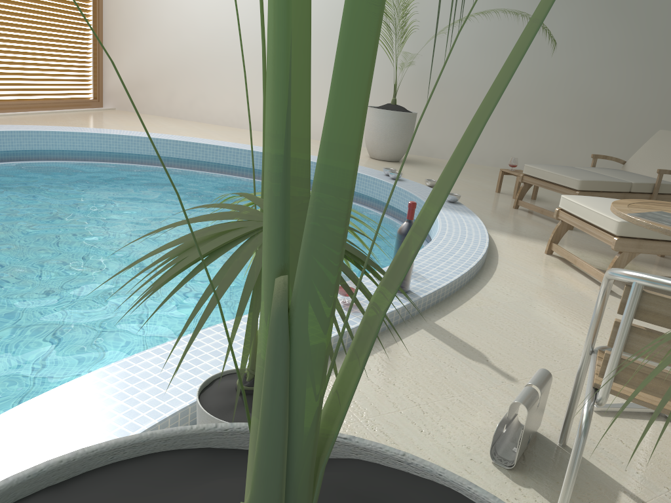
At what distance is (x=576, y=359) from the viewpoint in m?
2.48

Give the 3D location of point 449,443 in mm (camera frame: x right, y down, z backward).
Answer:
(353, 595, -1796)

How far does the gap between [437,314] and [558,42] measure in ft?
20.4

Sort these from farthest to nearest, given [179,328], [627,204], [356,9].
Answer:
[179,328]
[627,204]
[356,9]

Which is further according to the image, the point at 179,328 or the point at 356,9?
the point at 179,328

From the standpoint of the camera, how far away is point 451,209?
4.72 metres

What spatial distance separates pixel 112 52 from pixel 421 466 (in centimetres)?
987

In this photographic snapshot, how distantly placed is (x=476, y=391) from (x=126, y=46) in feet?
28.8

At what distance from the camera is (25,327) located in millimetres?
2708

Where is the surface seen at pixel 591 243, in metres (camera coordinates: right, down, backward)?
(1.99, -0.06, -4.52)

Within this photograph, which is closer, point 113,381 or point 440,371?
point 113,381

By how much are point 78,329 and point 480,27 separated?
6.85m

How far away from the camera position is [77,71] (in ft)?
30.0

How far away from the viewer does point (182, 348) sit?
201 centimetres

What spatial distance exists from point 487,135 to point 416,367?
6.52 m

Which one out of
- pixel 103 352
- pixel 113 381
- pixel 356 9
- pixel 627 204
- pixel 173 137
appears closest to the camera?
pixel 356 9

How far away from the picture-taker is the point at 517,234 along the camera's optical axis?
4539 millimetres

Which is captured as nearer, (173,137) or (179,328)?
(179,328)

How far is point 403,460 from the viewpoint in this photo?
2.18 ft

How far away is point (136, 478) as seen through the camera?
23.8 inches

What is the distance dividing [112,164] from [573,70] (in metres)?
5.93

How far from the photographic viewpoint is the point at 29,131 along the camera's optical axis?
19.7 ft

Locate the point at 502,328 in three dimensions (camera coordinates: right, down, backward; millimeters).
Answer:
(778, 359, -2712)
